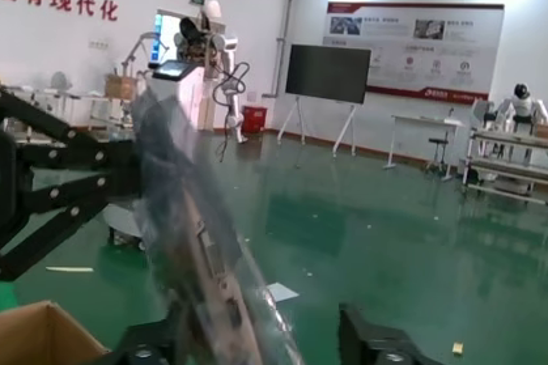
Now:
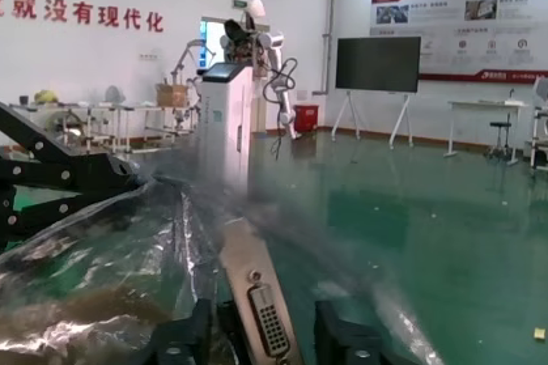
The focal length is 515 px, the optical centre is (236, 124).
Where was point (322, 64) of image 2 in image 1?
[274, 68]
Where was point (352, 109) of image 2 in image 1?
[299, 114]
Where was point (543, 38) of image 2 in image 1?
[483, 62]
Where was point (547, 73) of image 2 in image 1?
[484, 96]
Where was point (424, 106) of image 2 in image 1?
[369, 117]
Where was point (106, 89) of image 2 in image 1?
[53, 75]
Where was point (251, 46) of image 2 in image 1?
[205, 46]
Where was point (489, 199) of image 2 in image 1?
[422, 213]
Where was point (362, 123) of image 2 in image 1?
[308, 129]
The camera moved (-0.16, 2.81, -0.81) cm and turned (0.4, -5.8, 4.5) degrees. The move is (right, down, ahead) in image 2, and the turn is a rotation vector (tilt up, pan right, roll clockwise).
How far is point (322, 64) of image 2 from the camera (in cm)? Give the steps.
In image 1: (274, 68)
Lens distortion: small
With the camera's turn undone = (274, 68) rotated by (-0.4, 5.8, -4.5) degrees = (322, 66)
Disparity in y = 66 − 64 = 2 px, too small to triangulate
Depth by eye ≈ 836.3 cm
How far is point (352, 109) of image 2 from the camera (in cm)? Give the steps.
In image 1: (299, 114)
Lens distortion: small
With the camera's turn undone = (299, 114) rotated by (-0.4, 5.8, -4.5) degrees = (352, 110)
Disparity in y = 110 − 109 = 1 px, too small to triangulate
Depth by eye ≈ 788.1 cm
